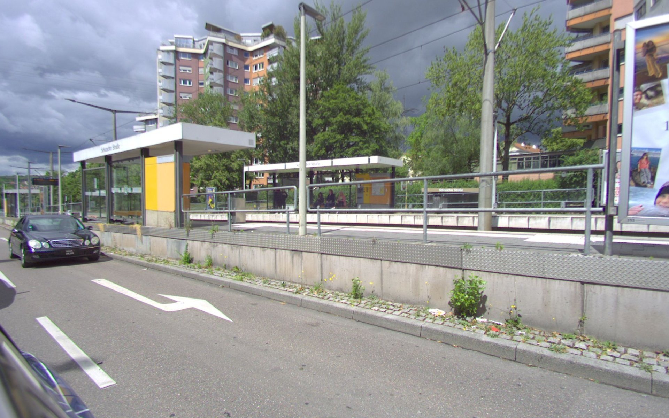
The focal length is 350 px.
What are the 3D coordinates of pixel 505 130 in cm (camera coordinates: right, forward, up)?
(1706, 3364, 724)

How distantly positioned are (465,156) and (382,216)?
2609 cm

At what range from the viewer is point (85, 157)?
14653mm

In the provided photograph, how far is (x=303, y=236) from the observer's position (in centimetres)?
622

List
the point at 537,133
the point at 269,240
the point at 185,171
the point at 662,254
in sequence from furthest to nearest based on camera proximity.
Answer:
1. the point at 537,133
2. the point at 185,171
3. the point at 269,240
4. the point at 662,254

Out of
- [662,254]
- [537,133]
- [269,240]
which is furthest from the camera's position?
[537,133]

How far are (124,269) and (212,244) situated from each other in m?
2.88

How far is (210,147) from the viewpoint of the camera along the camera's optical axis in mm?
10337

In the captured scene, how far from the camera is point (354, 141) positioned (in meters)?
37.9

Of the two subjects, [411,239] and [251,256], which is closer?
[411,239]

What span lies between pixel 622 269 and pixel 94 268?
11053mm

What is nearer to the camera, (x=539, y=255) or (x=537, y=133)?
(x=539, y=255)

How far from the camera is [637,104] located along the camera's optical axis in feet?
10.5

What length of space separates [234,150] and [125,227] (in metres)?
4.75

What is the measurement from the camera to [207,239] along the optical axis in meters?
8.28

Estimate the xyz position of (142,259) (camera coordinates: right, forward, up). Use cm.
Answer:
(-543, 1012, -146)

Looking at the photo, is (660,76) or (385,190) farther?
(385,190)

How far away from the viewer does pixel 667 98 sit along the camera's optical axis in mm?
3129

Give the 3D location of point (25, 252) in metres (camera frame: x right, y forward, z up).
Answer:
(-8.54, 9.76, -1.22)

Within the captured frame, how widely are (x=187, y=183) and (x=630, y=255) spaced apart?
9.49m

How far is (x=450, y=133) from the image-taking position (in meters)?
36.5

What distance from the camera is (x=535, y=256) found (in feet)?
12.2

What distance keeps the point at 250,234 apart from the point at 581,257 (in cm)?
552
